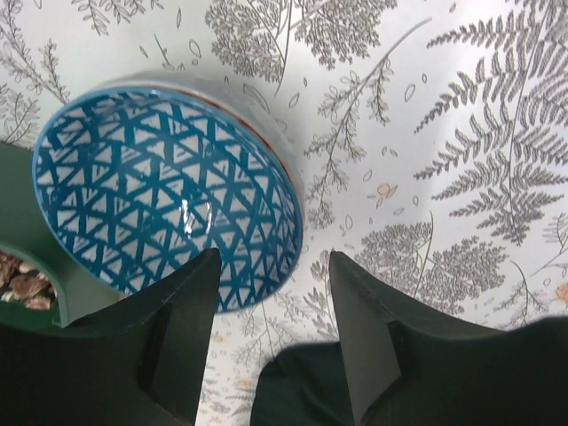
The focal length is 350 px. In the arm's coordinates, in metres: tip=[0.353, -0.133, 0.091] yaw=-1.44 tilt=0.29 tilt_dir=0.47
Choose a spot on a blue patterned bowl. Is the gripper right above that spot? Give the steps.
Blue patterned bowl: at (151, 177)
Spot straight below the gripper: (288, 173)
Error right in the image ≈ -0.073 m
Error up in the image ≈ 0.010 m
Image right, in the arm's axes = (cos(yaw), sin(yaw)) = (cos(-1.44), sin(-1.44)) = (0.130, -0.991)
Image up, in the arm's axes = (-sin(yaw), cos(yaw)) = (0.991, 0.130)
Move = error right × image right + error up × image up = -0.073 × (0.130, -0.991) + 0.010 × (0.991, 0.130) = (0.000, 0.074) m
New position = tip + move = (0.353, -0.133) + (0.000, 0.074) = (0.353, -0.059) m
Length of the move = √(0.000² + 0.074²) = 0.074 m
Lined up (within 0.02 m)? 0.074 ≥ 0.02, so no
